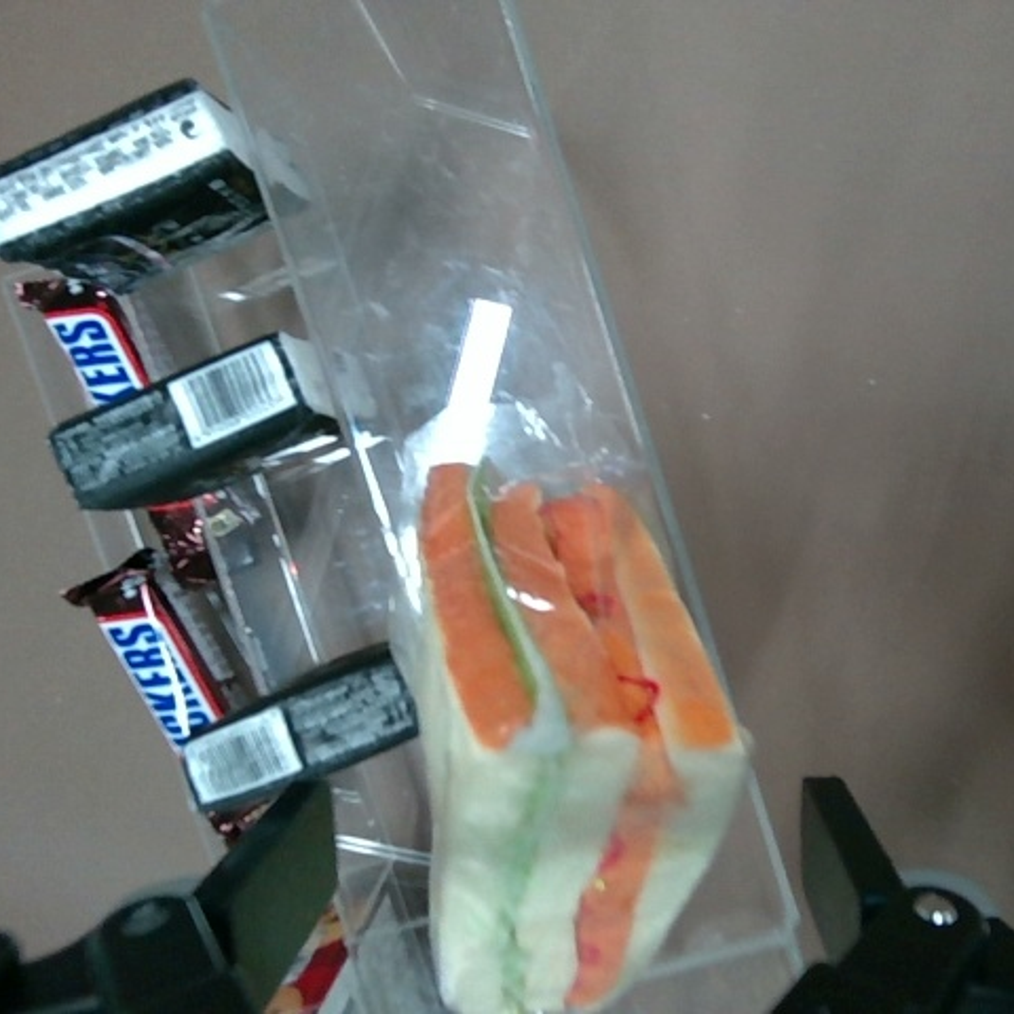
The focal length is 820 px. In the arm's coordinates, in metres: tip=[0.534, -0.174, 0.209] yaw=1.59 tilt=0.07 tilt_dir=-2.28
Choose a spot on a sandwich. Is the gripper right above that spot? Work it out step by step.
Sandwich: at (573, 763)
Where the gripper would land: (575, 787)
Error right in the image ≈ 0.005 m
Error up in the image ≈ 0.021 m
Image right, in the arm's axes = (cos(yaw), sin(yaw)) = (cos(1.59), sin(1.59)) = (-0.019, 1.000)
Image up, in the arm's axes = (-sin(yaw), cos(yaw)) = (-1.000, -0.019)
Move = error right × image right + error up × image up = 0.005 × (-0.019, 1.000) + 0.021 × (-1.000, -0.019) = (-0.021, 0.005) m
Goal = tip + move = (0.534, -0.174) + (-0.021, 0.005) = (0.513, -0.169) m
Distance to move = √((-0.021)² + 0.005²) = 0.022 m
Lined up (within 0.02 m)? 0.022 ≥ 0.02, so no
